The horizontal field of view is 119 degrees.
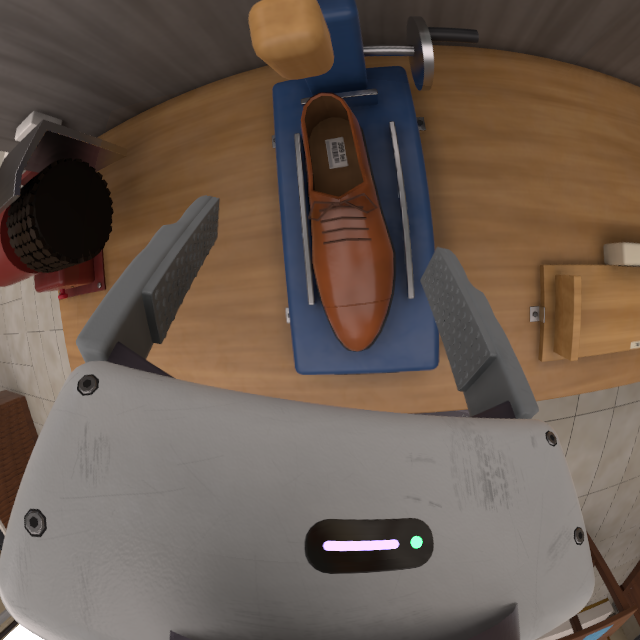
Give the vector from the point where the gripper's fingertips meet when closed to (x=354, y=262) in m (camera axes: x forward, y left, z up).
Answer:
(0.182, -0.033, 0.023)

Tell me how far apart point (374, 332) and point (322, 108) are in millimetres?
274

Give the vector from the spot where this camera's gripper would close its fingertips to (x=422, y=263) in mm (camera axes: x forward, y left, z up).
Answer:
(225, -124, 33)

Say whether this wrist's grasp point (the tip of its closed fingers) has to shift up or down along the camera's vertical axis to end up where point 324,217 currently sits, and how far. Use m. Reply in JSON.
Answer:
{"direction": "up", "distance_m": 0.065}

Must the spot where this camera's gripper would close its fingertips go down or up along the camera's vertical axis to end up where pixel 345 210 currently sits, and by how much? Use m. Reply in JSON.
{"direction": "up", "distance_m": 0.070}

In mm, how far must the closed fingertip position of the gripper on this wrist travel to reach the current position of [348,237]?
175

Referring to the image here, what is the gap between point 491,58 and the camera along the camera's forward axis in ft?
1.098

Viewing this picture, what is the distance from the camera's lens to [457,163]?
38.7 cm

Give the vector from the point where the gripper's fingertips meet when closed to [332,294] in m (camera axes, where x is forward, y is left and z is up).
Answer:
(0.206, -0.010, -0.009)

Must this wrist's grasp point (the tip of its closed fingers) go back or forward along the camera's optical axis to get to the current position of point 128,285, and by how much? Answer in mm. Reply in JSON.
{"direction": "back", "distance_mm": 67}

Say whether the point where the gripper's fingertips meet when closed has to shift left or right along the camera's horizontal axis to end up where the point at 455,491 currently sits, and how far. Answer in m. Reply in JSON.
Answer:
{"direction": "right", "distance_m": 0.018}

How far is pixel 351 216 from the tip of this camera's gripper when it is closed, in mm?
169

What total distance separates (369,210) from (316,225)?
5.8 centimetres

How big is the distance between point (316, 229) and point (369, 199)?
6.4 centimetres

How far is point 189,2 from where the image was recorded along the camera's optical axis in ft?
0.734

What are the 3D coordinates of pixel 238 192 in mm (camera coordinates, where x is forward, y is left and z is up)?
(457, 131, 205)

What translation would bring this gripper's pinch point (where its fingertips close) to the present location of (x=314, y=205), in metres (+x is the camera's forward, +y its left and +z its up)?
(0.164, 0.010, 0.081)

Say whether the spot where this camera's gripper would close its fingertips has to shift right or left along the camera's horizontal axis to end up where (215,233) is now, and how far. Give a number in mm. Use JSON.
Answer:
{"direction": "left", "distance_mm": 52}

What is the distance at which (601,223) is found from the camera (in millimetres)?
346

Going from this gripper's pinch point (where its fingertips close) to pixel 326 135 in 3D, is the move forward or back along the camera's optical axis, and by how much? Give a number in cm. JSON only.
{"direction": "forward", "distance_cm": 19.3}
